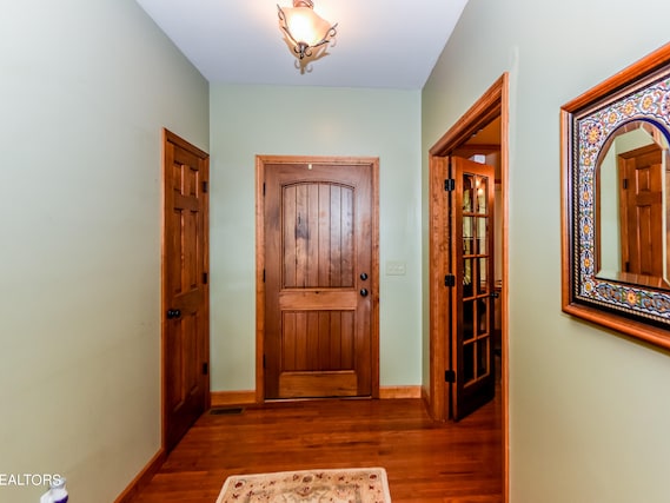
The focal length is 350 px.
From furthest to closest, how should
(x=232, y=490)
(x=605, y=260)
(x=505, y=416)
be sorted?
(x=232, y=490) > (x=505, y=416) > (x=605, y=260)

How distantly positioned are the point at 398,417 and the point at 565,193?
2.14 meters

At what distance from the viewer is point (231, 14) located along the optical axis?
6.55ft

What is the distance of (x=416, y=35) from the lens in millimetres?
2199

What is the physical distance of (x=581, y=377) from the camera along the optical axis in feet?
3.51

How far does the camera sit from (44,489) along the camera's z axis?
4.24 ft

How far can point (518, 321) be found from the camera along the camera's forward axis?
1.43m

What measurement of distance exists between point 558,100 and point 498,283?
3.42 m

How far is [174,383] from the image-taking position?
2.32 m

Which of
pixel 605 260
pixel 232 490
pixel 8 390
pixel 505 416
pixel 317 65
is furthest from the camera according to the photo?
pixel 317 65

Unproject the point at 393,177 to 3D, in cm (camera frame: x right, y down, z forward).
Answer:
(50, -63, 296)

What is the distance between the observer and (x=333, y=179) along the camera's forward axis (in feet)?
9.52

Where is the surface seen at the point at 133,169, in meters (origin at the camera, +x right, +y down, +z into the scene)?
(-1.08, -0.44, 1.84)

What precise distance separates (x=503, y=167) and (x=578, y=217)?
556 mm

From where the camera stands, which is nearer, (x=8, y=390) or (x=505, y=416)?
(x=8, y=390)

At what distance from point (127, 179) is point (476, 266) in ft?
7.98

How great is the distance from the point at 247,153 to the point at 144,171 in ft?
3.51

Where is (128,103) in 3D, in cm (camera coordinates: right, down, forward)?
(-108, -77, 180)

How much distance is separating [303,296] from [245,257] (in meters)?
0.58

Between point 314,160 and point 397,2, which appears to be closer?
point 397,2

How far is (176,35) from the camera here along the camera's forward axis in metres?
2.20

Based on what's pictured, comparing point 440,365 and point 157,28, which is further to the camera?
point 440,365

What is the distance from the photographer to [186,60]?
246cm
